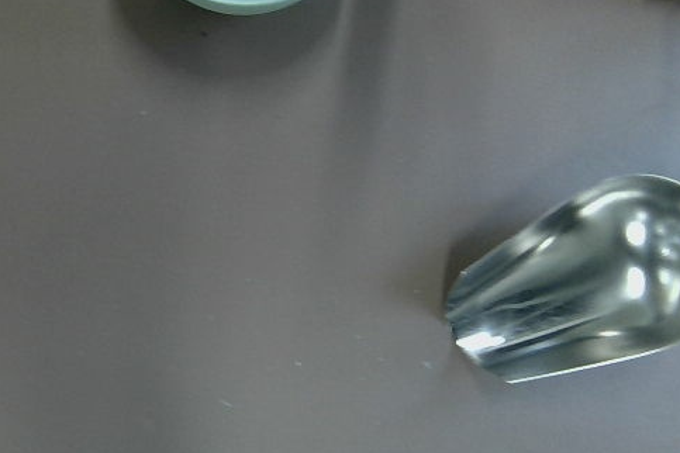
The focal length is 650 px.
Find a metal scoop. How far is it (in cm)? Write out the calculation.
Location: (607, 282)
Edge pixels: (551, 211), (629, 357)
Apparent span = √((629 − 551)² + (357 − 211)²) = 166 px
Actual span ≈ 9.5 cm
Distance = focal length × actual span ÷ apparent span = 650 × 9.5 ÷ 166 = 37.2 cm
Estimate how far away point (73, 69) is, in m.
0.38
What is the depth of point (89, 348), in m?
0.37
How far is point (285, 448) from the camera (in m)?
0.37
